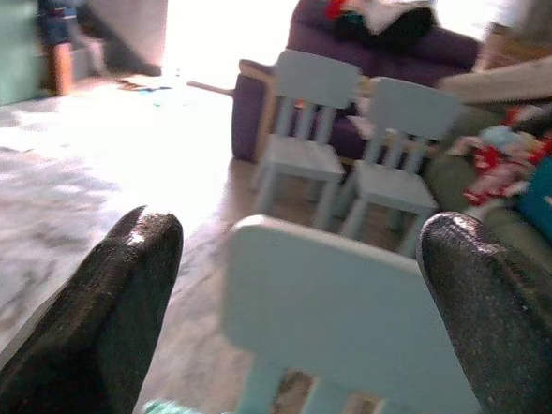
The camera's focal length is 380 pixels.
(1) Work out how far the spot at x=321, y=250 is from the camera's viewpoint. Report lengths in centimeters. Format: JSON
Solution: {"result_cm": 40.0}
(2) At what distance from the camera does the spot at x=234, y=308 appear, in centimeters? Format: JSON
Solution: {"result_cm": 44.9}
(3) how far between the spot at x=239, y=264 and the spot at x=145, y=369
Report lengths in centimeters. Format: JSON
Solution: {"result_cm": 34.6}
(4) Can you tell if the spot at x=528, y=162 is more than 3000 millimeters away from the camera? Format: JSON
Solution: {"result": false}
